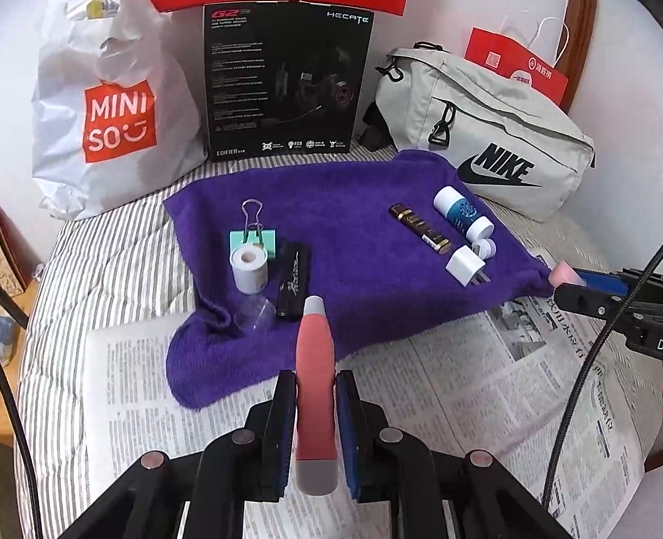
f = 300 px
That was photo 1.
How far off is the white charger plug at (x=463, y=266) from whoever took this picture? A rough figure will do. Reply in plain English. About 27 cm.
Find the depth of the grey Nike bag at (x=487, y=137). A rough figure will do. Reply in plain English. About 35 cm.
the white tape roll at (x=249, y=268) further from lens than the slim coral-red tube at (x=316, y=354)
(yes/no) Yes.
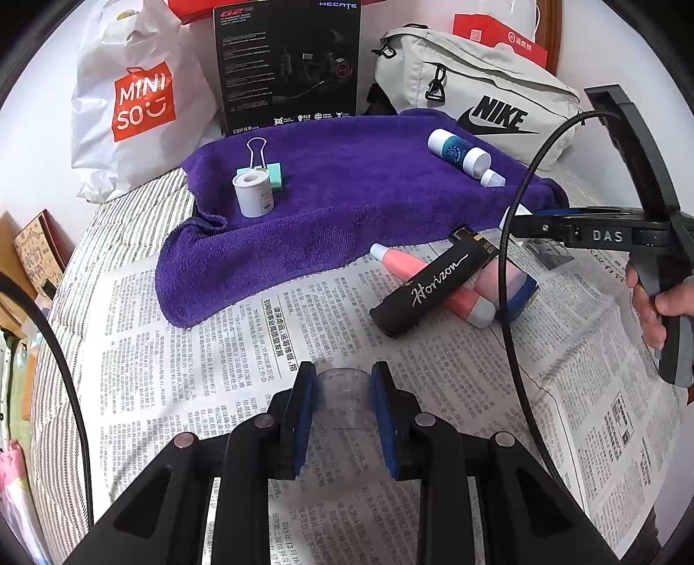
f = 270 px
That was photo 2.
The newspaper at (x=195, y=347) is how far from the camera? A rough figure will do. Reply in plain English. Maybe 13 cm.
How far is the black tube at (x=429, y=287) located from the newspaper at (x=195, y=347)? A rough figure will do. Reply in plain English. roughly 13 cm
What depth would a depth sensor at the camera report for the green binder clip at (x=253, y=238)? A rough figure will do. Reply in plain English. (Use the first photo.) It's about 26 cm away.
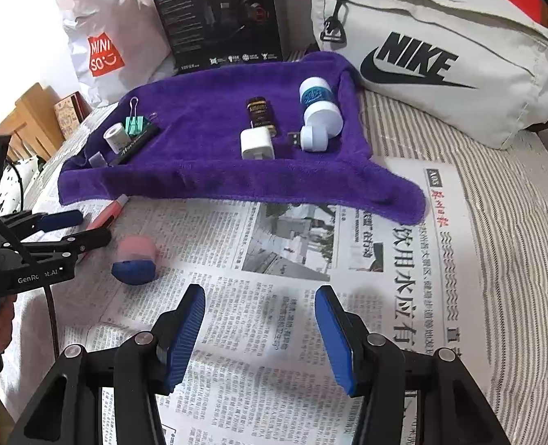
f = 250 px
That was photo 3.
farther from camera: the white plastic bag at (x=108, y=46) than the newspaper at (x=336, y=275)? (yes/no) Yes.
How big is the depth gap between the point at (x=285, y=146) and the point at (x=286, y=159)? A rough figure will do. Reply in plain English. 6 cm.
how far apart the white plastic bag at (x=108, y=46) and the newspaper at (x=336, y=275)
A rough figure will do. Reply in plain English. ~48 cm
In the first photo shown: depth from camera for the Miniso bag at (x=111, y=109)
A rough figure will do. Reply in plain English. 21 cm or so.
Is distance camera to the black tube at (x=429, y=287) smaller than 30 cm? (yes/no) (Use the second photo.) Yes.
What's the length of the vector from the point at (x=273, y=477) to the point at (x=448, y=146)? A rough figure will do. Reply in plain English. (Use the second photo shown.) I get 33 cm.
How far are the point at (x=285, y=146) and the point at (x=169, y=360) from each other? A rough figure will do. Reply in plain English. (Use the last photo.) I get 21 cm.
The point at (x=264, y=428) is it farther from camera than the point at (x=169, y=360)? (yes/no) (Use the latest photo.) Yes.
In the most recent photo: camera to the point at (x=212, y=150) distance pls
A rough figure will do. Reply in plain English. Approximately 24 cm.
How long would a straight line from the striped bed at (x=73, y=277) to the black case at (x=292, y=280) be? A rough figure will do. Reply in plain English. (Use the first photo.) Approximately 24 cm.
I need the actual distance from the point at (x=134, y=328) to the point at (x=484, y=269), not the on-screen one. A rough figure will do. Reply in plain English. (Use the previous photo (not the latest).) Estimated: 23 cm.
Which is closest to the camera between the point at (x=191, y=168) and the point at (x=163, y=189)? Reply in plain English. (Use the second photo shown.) The point at (x=191, y=168) is closer.
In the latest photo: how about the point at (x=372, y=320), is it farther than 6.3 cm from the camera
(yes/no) Yes.
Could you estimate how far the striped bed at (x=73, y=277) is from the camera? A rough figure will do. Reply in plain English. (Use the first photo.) 23 cm from the camera.
